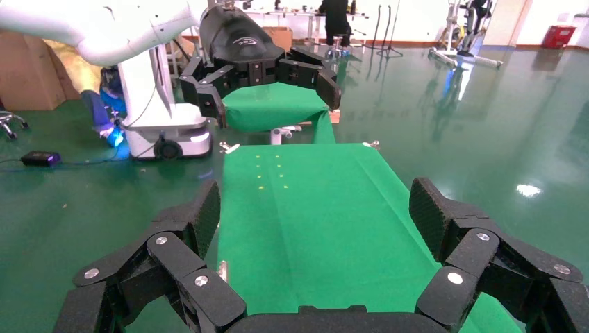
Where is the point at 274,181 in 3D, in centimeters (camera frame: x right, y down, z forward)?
(-7.0, 3.6, 94.2)

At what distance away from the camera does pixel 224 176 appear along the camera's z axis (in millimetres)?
958

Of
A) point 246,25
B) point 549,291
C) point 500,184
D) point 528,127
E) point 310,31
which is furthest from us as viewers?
point 310,31

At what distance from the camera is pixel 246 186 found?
92.0 cm

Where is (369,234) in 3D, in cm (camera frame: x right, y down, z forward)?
(18.1, 16.2, 75.6)

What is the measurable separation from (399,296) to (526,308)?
1.889ft

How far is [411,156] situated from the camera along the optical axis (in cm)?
221.0

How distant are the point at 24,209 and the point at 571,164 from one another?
3434mm

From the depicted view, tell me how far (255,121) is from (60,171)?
133.9 centimetres

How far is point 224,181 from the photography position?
94.2 cm

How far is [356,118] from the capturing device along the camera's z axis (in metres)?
2.735

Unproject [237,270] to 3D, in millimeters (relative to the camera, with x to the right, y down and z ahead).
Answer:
(-129, 219, 659)

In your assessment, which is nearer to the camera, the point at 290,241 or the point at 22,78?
the point at 290,241

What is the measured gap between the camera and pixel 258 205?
33.21 inches

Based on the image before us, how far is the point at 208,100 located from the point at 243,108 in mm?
1338

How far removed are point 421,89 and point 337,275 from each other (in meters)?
3.241

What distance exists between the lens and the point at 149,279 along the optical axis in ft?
0.313

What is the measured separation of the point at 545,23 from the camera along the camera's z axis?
498.4 cm

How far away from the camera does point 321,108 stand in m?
1.538

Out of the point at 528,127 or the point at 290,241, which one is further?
the point at 528,127

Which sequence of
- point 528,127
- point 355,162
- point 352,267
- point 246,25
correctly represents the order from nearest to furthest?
point 246,25 < point 352,267 < point 355,162 < point 528,127

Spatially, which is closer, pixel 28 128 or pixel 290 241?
pixel 290 241

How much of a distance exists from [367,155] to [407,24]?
454.7cm
